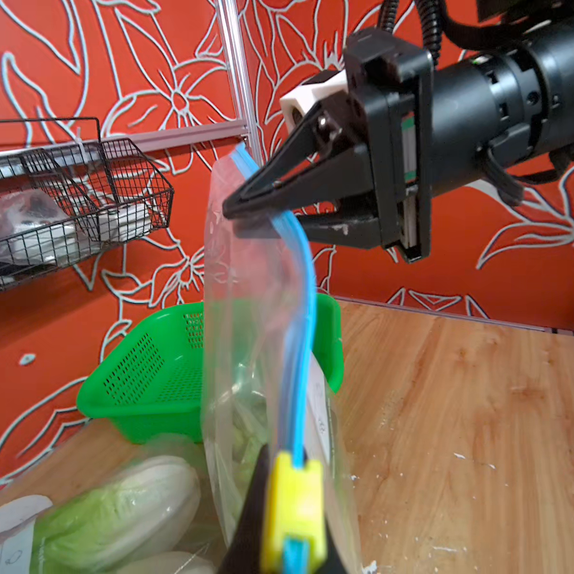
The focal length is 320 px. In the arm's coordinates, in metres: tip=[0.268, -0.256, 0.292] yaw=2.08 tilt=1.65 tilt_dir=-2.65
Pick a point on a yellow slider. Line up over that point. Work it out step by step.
Yellow slider: at (294, 501)
Going straight down, the gripper lands at: (287, 459)
Error right in the picture ≈ 0.004 m
Error up in the picture ≈ -0.022 m
Picture right, in the arm's axes = (cos(yaw), sin(yaw)) = (cos(2.08), sin(2.08)) = (-0.487, 0.873)
Picture up, in the arm's axes = (-sin(yaw), cos(yaw)) = (-0.873, -0.487)
Move = error right × picture right + error up × picture up = 0.004 × (-0.487, 0.873) + (-0.022) × (-0.873, -0.487) = (0.017, 0.014) m
Goal = tip + move = (0.268, -0.256) + (0.017, 0.014) = (0.285, -0.242) m
Length of the move = √(0.017² + 0.014²) = 0.022 m
Lined up before the move (within 0.02 m)? 0.022 ≥ 0.02, so no
